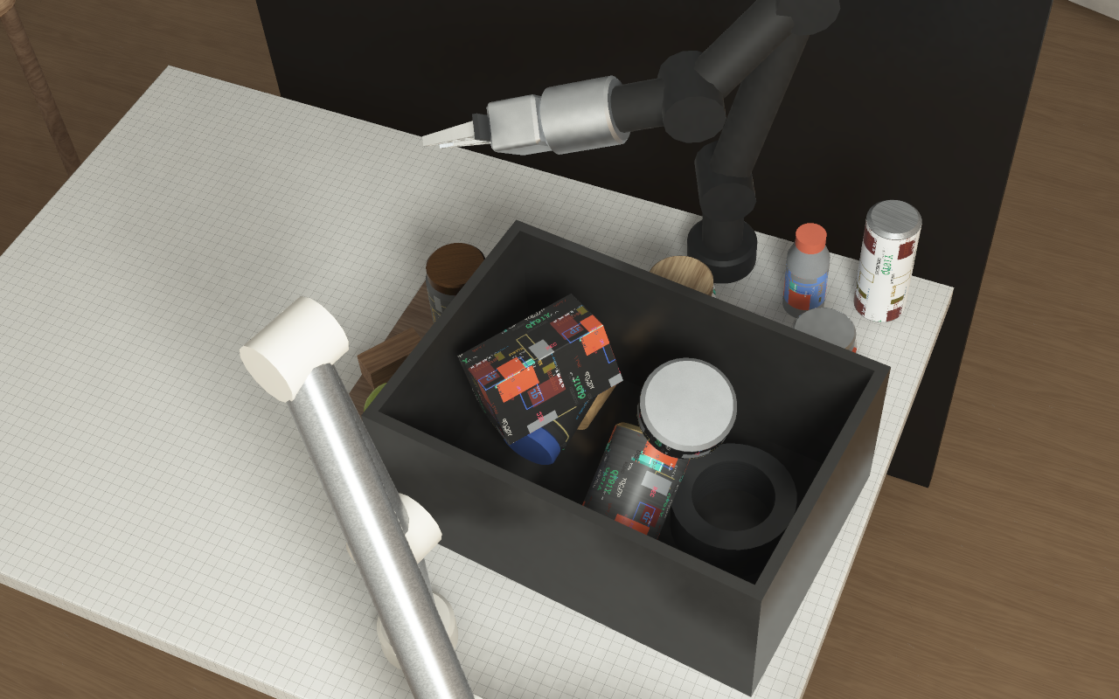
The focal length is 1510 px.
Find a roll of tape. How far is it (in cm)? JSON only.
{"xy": [739, 475], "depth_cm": 141.8}
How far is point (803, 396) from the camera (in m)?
1.39
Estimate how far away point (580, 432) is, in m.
1.49
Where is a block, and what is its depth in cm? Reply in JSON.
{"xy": [386, 357], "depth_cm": 152.6}
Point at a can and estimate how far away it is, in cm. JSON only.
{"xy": [886, 260], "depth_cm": 148.0}
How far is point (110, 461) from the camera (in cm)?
150.1
